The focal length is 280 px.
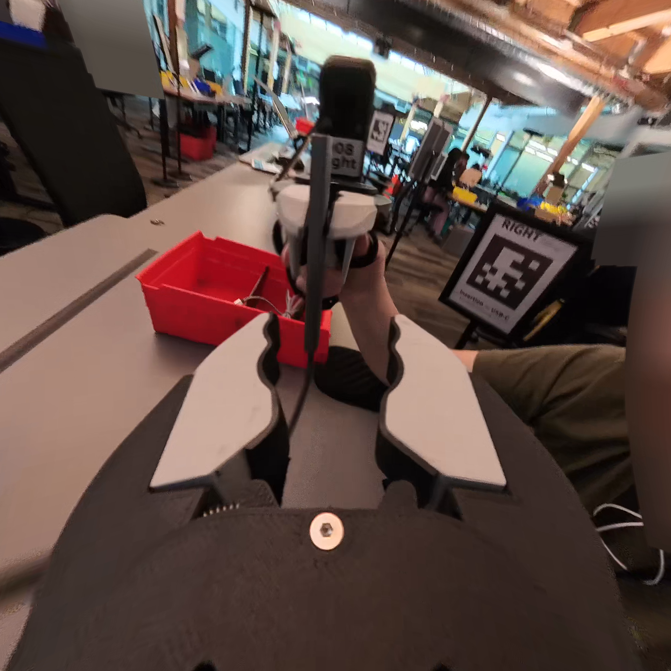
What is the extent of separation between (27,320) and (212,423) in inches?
20.69

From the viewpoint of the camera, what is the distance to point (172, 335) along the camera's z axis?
461 millimetres

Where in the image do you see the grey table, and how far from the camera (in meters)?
[91, 363], 0.382 meters

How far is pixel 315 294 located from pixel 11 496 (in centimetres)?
34.4

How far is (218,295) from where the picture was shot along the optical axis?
0.588 metres

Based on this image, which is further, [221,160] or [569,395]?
[221,160]

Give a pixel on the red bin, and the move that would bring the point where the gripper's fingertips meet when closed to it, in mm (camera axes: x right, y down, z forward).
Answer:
[203,316], offset (-200, -20, 283)

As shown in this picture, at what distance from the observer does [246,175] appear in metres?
1.526

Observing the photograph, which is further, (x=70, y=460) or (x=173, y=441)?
(x=70, y=460)

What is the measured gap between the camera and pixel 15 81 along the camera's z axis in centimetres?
61.6

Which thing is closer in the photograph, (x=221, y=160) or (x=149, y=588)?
(x=149, y=588)

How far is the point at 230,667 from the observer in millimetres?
37

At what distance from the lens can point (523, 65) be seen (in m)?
4.669

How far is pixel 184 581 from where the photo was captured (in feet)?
0.145

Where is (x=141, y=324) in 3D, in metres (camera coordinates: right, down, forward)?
(-0.320, -0.018, 0.463)

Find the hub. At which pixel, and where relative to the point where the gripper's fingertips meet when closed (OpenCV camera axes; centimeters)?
(315, 236), offset (-1.0, -4.3, 0.5)

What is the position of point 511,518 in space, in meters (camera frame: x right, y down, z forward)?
(0.035, 0.036, 0.055)

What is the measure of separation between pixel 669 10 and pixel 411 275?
4102mm

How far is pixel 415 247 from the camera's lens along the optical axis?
3.956m

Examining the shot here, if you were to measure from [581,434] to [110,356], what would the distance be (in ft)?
2.018
